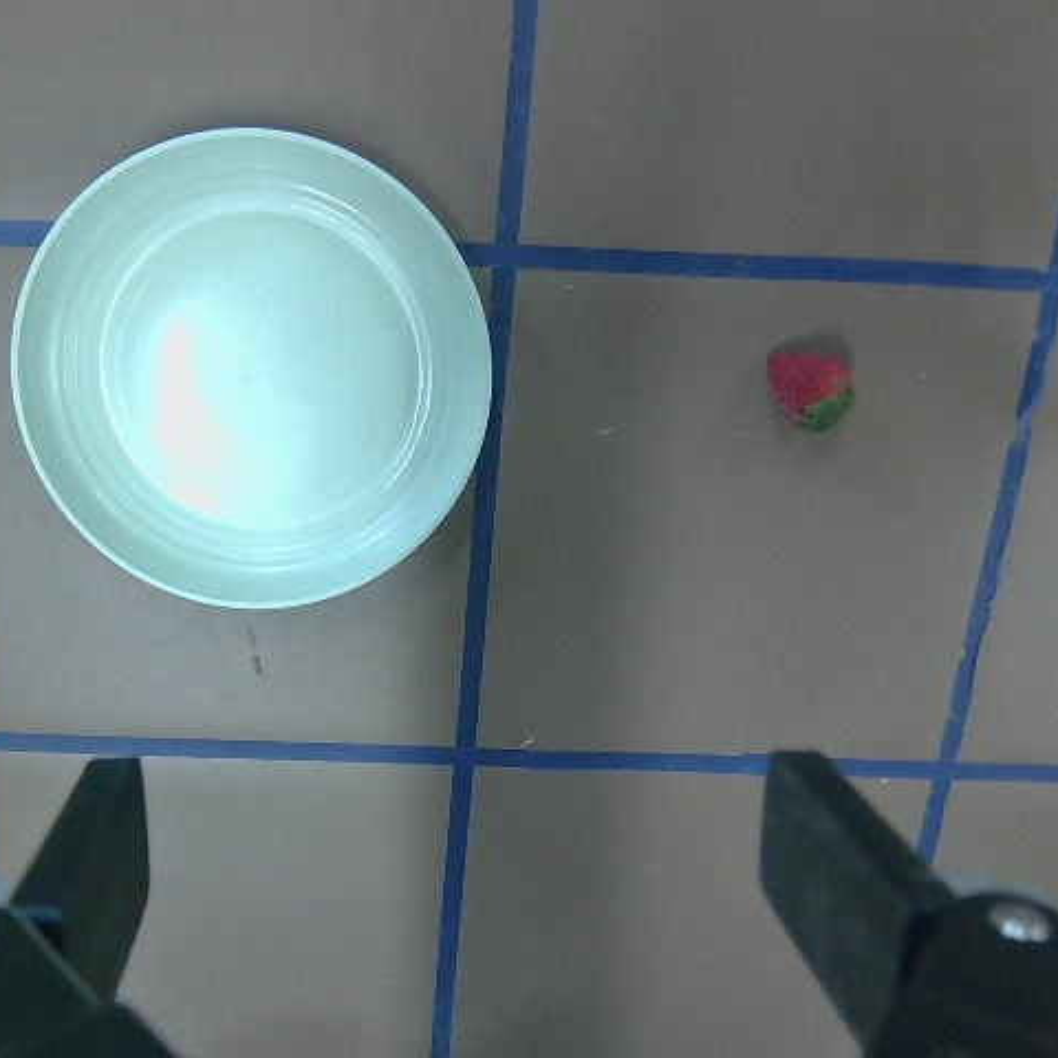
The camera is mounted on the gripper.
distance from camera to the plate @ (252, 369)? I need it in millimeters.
441 mm
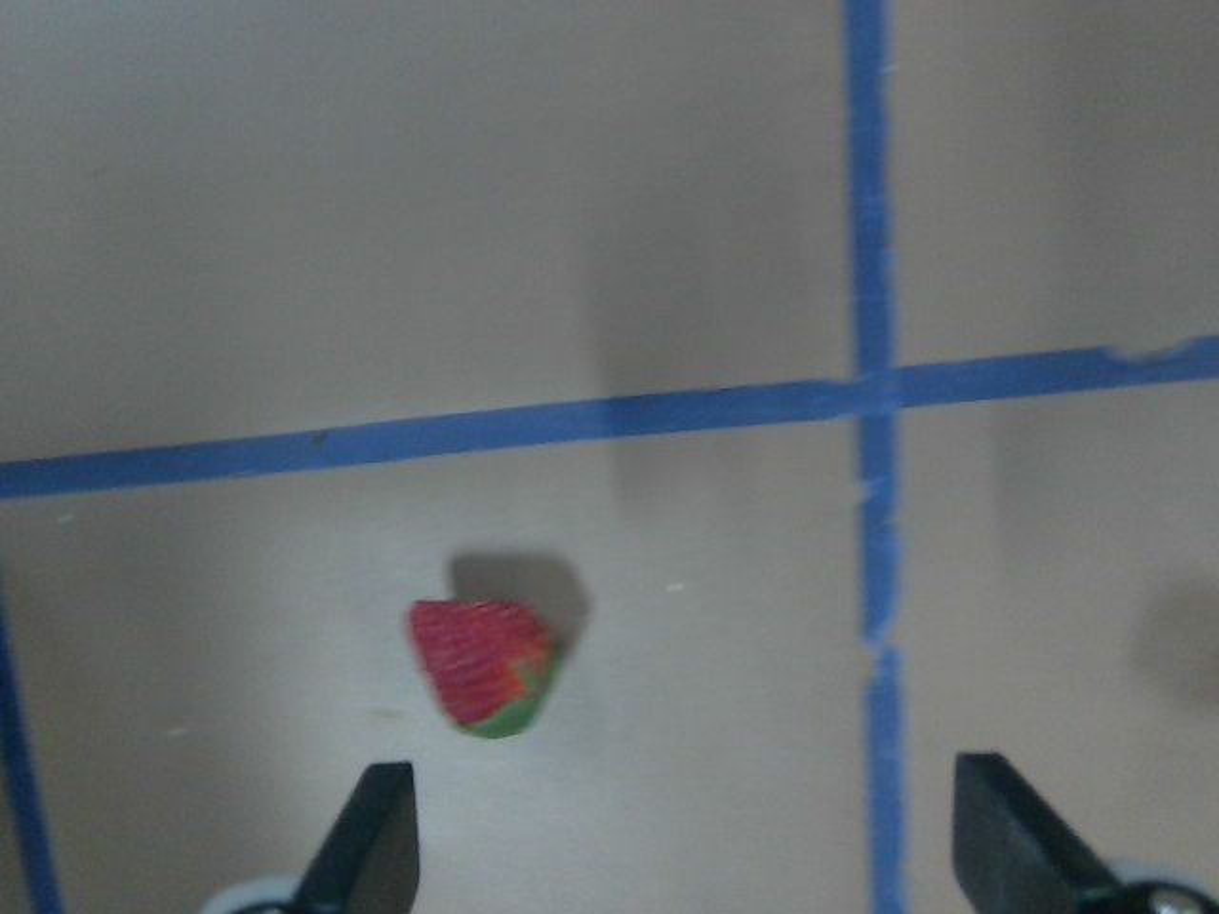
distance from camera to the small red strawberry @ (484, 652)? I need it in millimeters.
213 mm
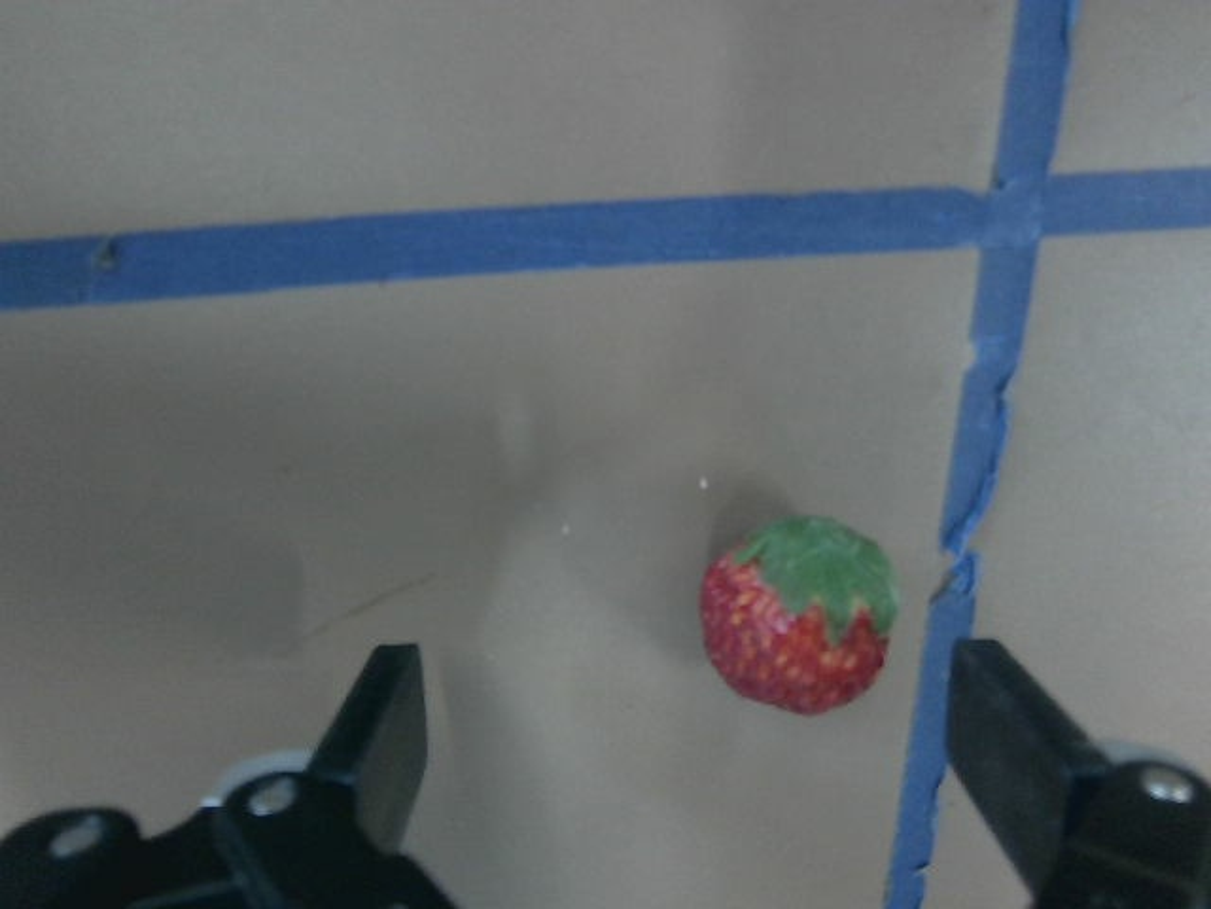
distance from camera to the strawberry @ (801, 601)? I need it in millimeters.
151 mm
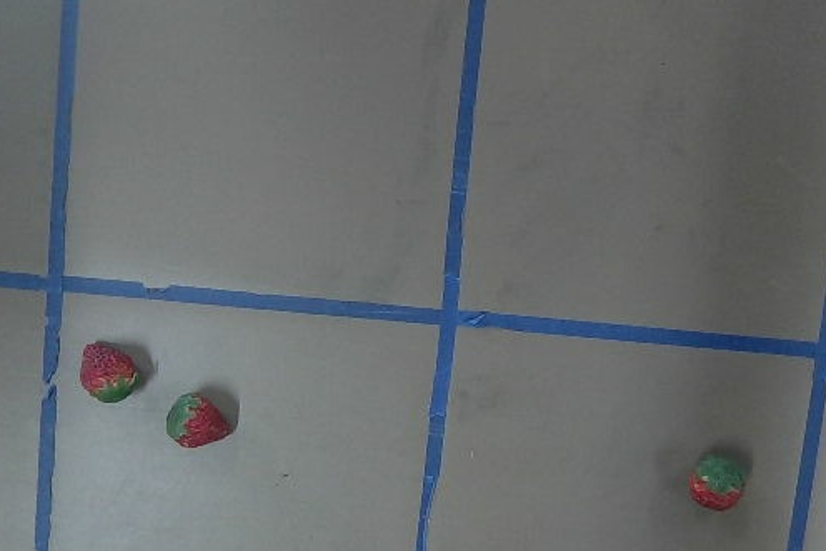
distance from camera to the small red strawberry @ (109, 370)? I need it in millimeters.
459 mm
